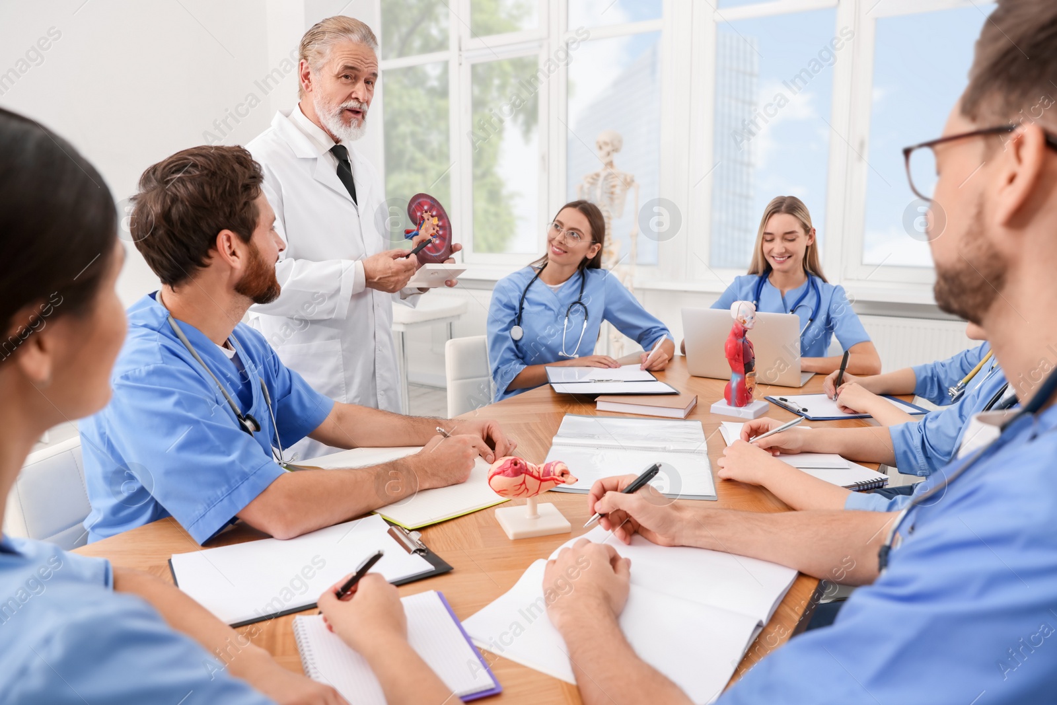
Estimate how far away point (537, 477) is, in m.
1.215
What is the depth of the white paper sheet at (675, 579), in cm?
105.8
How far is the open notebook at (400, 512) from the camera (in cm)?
135.4
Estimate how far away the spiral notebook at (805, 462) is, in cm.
154.0
